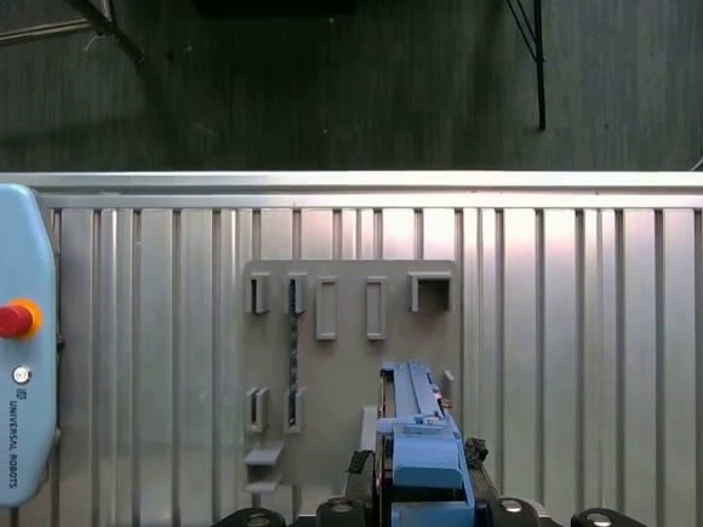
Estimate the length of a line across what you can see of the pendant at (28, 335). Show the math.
Actual size: about 28.4 cm
Endpoints: (28, 188), (28, 500)
Size in pixels = 500 - 188 = 312 px
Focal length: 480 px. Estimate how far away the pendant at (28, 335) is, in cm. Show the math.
Distance = focal length * actual size / size in pixels = 480 * 28.4 / 312 = 43.7 cm
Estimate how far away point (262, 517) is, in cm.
10.6
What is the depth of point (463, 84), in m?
1.290
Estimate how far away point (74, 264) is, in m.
0.467
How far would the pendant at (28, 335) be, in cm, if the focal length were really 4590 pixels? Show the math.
Distance = focal length * actual size / size in pixels = 4590 * 28.4 / 312 = 417.8 cm
